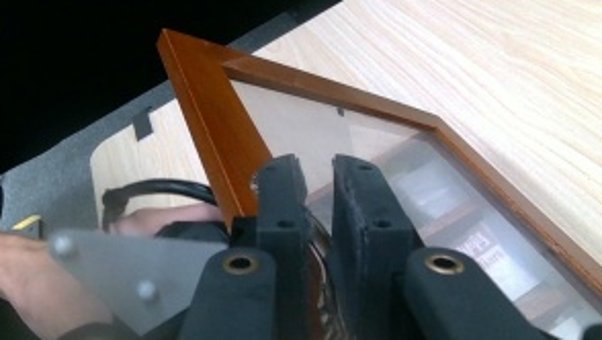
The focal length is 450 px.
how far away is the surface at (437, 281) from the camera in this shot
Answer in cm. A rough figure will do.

7 centimeters

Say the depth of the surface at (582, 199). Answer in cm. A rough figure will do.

30 centimeters

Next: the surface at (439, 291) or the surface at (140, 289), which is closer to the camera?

The surface at (439, 291)

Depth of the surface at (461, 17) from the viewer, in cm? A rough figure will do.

45 centimeters

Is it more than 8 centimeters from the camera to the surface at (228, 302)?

No

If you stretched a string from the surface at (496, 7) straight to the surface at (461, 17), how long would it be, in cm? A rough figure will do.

3 centimeters

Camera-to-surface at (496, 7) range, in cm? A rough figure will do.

44 centimeters

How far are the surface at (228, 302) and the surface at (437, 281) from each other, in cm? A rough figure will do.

3 centimeters

